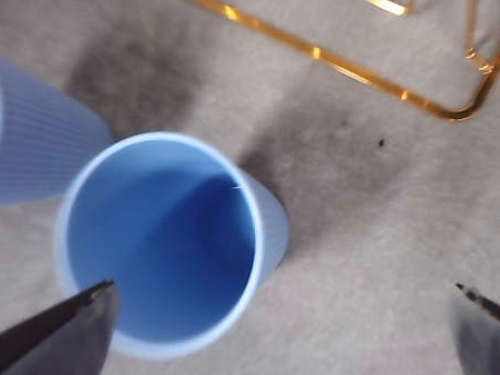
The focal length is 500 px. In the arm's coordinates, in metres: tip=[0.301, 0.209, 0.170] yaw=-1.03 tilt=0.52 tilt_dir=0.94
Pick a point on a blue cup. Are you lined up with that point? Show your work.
Blue cup: pixel (9, 140)
Spot straight below the gripper: (346, 271)
Gap right in the picture: about -0.137 m
Gap up in the picture: about 0.058 m
Picture right, in the arm's axes = (cos(yaw), sin(yaw)) = (cos(-1.03), sin(-1.03)) = (0.515, -0.857)
Picture up, in the arm's axes = (-sin(yaw), cos(yaw)) = (0.857, 0.515)
Move = gap right * picture right + gap up * picture up = -0.137 * (0.515, -0.857) + 0.058 * (0.857, 0.515) = (-0.021, 0.147) m
New position = tip + move = (0.301, 0.209) + (-0.021, 0.147) = (0.280, 0.356) m
Length of the move = sqrt((-0.021)^2 + 0.147^2) = 0.148 m
Lined up (within 0.02 m)? 0.148 >= 0.02, so no
